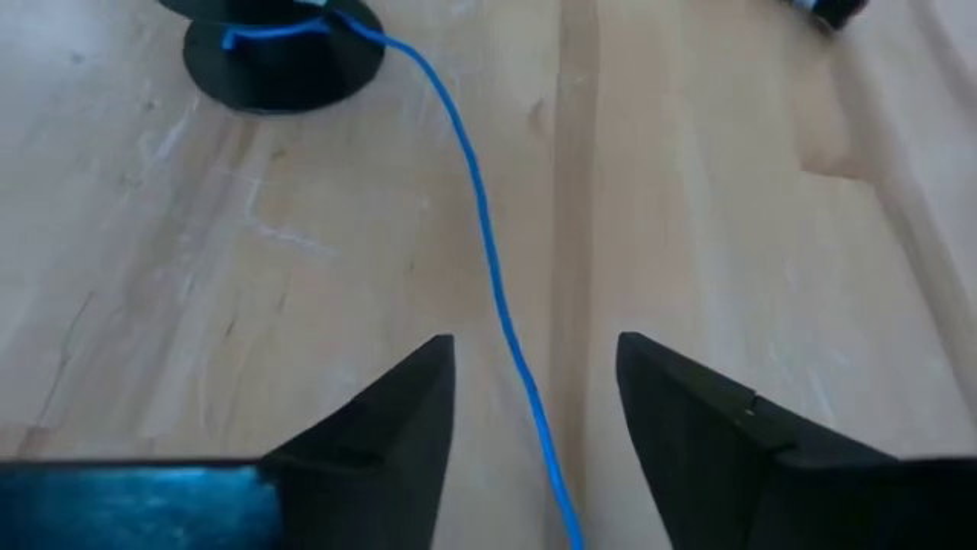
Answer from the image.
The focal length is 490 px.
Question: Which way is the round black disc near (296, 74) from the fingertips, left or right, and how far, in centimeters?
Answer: left by 7.0 cm

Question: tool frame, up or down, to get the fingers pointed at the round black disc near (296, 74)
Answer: up

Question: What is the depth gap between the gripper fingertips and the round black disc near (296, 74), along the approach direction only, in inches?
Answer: 2.7 in

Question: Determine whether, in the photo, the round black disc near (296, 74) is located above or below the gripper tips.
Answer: above

